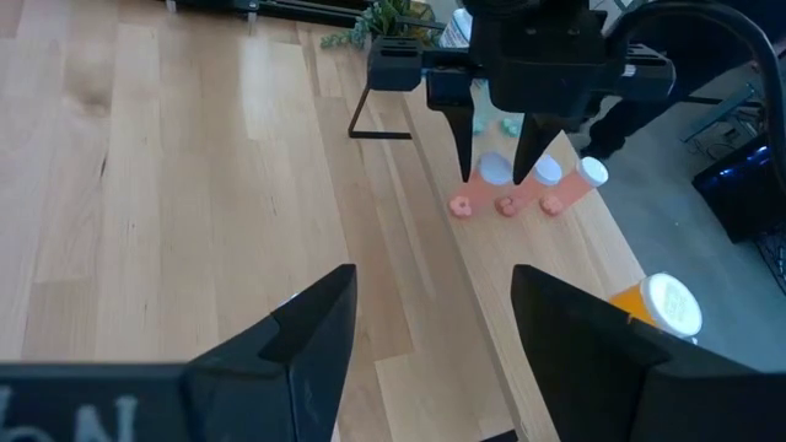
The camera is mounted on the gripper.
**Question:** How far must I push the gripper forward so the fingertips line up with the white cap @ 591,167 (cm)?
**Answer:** 23.4

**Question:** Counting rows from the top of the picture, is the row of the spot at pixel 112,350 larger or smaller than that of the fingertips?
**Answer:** Larger

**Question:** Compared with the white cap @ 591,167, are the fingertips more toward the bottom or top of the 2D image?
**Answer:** Bottom

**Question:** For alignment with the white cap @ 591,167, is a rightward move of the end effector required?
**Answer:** Yes

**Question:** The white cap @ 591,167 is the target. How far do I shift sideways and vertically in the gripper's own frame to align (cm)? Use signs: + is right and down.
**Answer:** 16.0, 2.4

